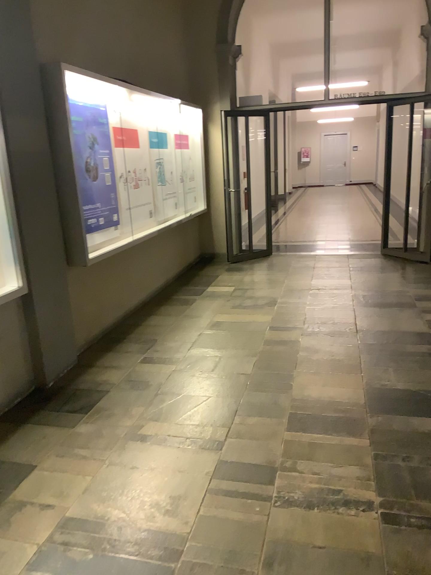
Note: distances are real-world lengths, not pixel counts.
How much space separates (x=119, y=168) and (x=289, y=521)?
3481 millimetres

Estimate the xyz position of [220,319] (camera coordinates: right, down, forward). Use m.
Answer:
(0.05, 0.36, 4.58)

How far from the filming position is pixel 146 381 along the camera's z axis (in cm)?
338

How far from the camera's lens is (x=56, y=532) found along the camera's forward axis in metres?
2.01

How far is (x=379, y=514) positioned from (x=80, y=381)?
2.20 m

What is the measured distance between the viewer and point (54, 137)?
3365 millimetres

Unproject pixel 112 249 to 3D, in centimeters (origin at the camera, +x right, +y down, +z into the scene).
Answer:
(-89, -28, 416)

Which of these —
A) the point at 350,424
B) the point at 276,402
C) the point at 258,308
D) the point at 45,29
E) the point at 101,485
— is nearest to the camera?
the point at 101,485

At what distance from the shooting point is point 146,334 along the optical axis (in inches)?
170

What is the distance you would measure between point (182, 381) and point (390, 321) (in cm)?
209

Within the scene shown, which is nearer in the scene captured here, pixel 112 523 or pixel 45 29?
pixel 112 523

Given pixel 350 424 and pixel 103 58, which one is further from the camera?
pixel 103 58

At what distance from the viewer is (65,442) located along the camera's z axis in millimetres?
2670

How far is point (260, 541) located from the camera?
1.91m

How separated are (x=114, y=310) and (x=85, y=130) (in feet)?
5.43

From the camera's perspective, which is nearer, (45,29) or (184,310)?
(45,29)

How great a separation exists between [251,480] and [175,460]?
0.42m

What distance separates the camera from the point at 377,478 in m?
2.25

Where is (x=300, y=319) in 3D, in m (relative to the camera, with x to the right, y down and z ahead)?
(0.81, 0.36, 4.49)

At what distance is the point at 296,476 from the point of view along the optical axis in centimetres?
229

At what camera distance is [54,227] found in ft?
11.0

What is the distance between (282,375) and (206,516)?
1.44 meters

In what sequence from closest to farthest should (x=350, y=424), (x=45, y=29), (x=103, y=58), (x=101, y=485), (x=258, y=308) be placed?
(x=101, y=485)
(x=350, y=424)
(x=45, y=29)
(x=103, y=58)
(x=258, y=308)
